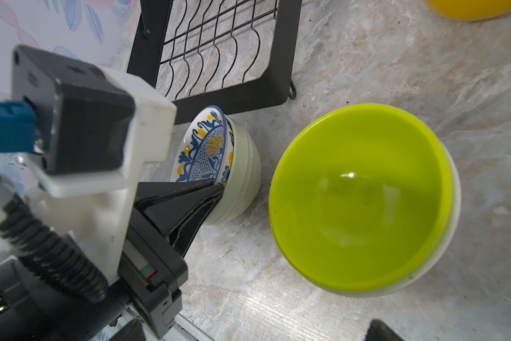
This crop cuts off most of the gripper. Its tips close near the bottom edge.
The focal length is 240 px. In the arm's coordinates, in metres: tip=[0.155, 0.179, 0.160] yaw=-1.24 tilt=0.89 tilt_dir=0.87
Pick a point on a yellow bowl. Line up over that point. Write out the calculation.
Yellow bowl: pixel (460, 4)
Spot straight below the gripper: (347, 296)
Gap right in the picture ~ 0.110 m
Gap up in the picture ~ 0.199 m
Picture right, in the arm's axes = (cos(yaw), sin(yaw)) = (cos(-1.24), sin(-1.24)) = (0.325, -0.946)
Picture up, in the arm's axes = (-sin(yaw), cos(yaw)) = (0.946, 0.325)
Move = gap right * picture right + gap up * picture up = 0.110 * (0.325, -0.946) + 0.199 * (0.946, 0.325) = (0.224, -0.039) m
New position = tip + move = (0.155, 0.179) + (0.224, -0.039) = (0.379, 0.140) m
Distance to move = sqrt(0.224**2 + (-0.039)**2) = 0.227 m
Lined up already (within 0.02 m)? 0.227 >= 0.02, so no
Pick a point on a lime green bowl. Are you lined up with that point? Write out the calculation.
Lime green bowl: pixel (360, 204)
Spot straight below the gripper: (347, 296)
Gap right in the picture ~ 0.026 m
Gap up in the picture ~ 0.069 m
Picture right, in the arm's axes = (cos(yaw), sin(yaw)) = (cos(-1.24), sin(-1.24)) = (0.325, -0.946)
Picture up, in the arm's axes = (-sin(yaw), cos(yaw)) = (0.946, 0.325)
Move = gap right * picture right + gap up * picture up = 0.026 * (0.325, -0.946) + 0.069 * (0.946, 0.325) = (0.074, -0.002) m
New position = tip + move = (0.155, 0.179) + (0.074, -0.002) = (0.229, 0.177) m
Distance to move = sqrt(0.074**2 + (-0.002)**2) = 0.074 m
Lined up (within 0.02 m)? 0.074 >= 0.02, so no
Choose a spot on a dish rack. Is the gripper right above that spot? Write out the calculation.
Dish rack: pixel (213, 49)
Spot straight below the gripper: (347, 296)
Gap right in the picture ~ -0.178 m
Gap up in the picture ~ 0.348 m
Picture right, in the arm's axes = (cos(yaw), sin(yaw)) = (cos(-1.24), sin(-1.24)) = (0.325, -0.946)
Picture up, in the arm's axes = (-sin(yaw), cos(yaw)) = (0.946, 0.325)
Move = gap right * picture right + gap up * picture up = -0.178 * (0.325, -0.946) + 0.348 * (0.946, 0.325) = (0.271, 0.281) m
New position = tip + move = (0.155, 0.179) + (0.271, 0.281) = (0.426, 0.460) m
Distance to move = sqrt(0.271**2 + 0.281**2) = 0.390 m
Lined up (within 0.02 m)? 0.390 >= 0.02, so no
